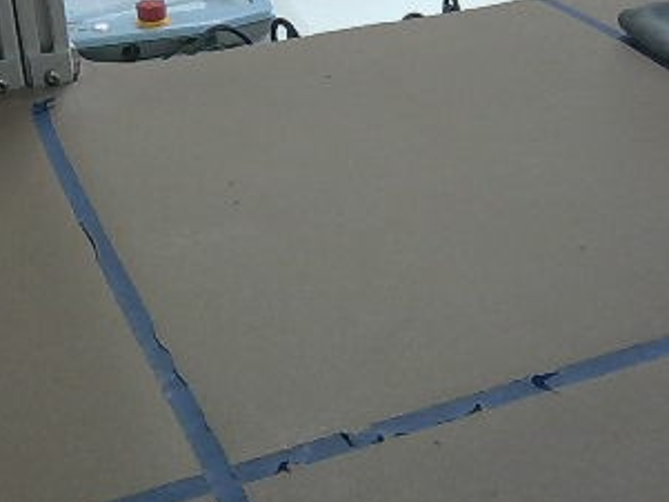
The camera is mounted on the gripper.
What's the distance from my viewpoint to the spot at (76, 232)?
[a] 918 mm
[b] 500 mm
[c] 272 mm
[b] 500 mm
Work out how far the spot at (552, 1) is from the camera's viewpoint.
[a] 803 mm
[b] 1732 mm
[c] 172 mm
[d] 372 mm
[a] 803 mm
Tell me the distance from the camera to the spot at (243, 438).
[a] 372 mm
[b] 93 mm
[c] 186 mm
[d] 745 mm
[a] 372 mm
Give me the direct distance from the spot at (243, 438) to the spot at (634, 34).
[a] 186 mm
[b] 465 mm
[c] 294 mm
[b] 465 mm
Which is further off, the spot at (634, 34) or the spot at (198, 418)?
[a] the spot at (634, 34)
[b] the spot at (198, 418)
[a] the spot at (634, 34)
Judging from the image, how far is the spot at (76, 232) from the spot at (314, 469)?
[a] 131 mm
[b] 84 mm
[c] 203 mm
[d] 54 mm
[c] 203 mm
